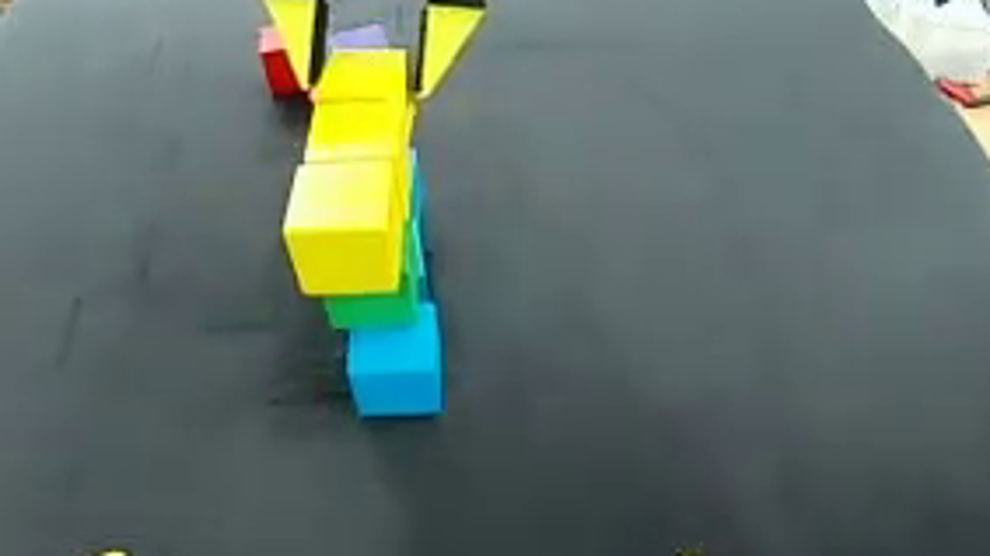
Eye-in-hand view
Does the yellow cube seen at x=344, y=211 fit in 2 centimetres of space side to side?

No.

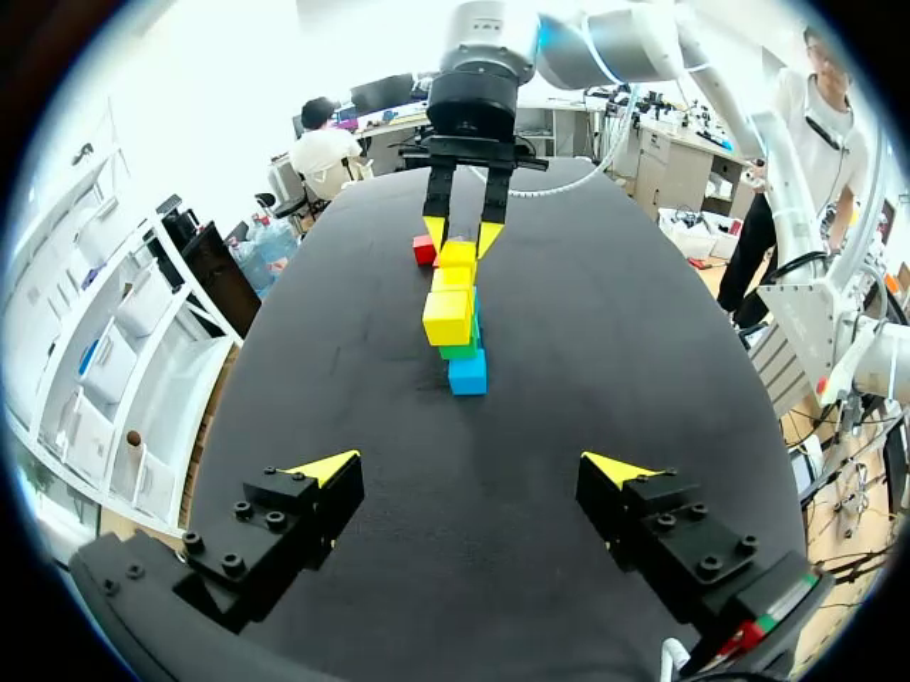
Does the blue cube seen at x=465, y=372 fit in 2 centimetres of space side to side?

No.

